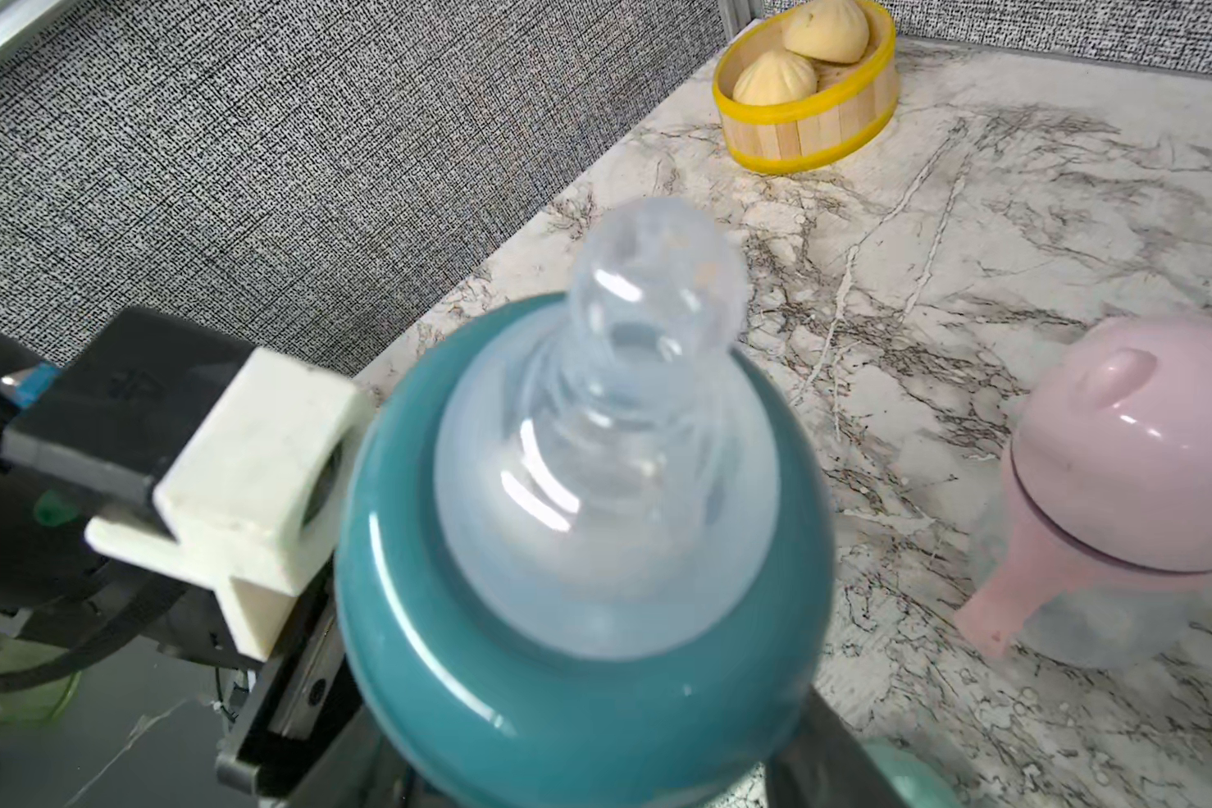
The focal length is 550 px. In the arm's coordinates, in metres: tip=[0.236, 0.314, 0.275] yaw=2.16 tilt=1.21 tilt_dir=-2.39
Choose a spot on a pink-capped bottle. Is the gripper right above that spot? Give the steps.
Pink-capped bottle: pixel (1167, 475)
Where the gripper would land: (599, 687)
Gap right in the picture ≈ 0.133 m
Gap up in the picture ≈ 0.054 m
Picture right, in the arm's axes = (cos(yaw), sin(yaw)) = (cos(2.16), sin(2.16)) = (-0.556, 0.831)
Picture up, in the arm's axes = (-sin(yaw), cos(yaw)) = (-0.831, -0.556)
Move = gap right × picture right + gap up × picture up = 0.133 × (-0.556, 0.831) + 0.054 × (-0.831, -0.556) = (-0.119, 0.080) m
New position = tip + move = (0.236, 0.314) + (-0.119, 0.080) = (0.117, 0.394) m
Length of the move = √((-0.119)² + 0.080²) = 0.143 m
Lined up (within 0.02 m)? 0.143 ≥ 0.02, so no
